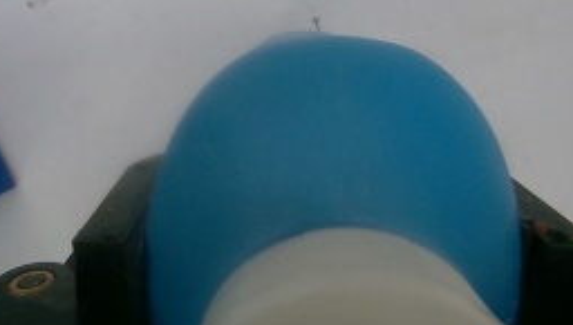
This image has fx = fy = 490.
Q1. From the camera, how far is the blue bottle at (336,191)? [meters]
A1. ~0.071m.

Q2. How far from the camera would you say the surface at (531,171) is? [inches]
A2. ~10.6in.

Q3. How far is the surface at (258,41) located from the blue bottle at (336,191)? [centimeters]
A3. ~18.9cm.

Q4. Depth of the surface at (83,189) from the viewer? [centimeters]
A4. ~25.9cm.

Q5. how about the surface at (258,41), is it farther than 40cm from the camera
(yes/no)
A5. No.

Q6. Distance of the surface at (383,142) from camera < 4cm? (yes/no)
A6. No.

